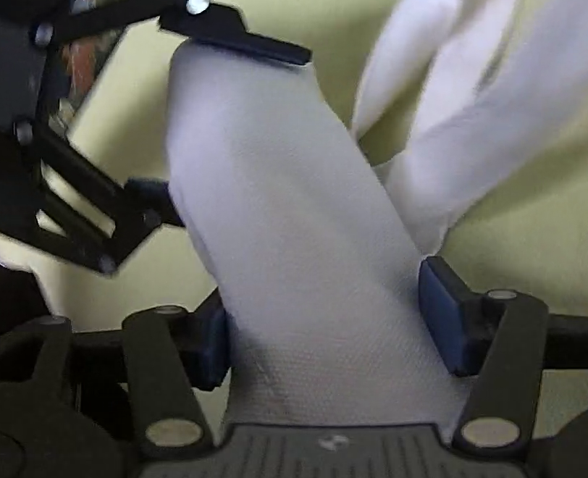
Which has the larger distance to the camera, the point at <509, 415> or the point at <507, 37>?
the point at <507, 37>
Does the camera see the point at <337, 310> from a shorter distance than the point at <7, 112>? True or false?
true
Depth check: is the point at <46, 19> in front of the point at <342, 59> from the camera's point of view? True or false?
true
Would you say the point at <65, 216> sits under 30 centimetres away from the camera? True or false?
true
The point at <65, 216> from the point at <509, 415>, distance? Roughly is fine. Don't use digits.
eighteen centimetres
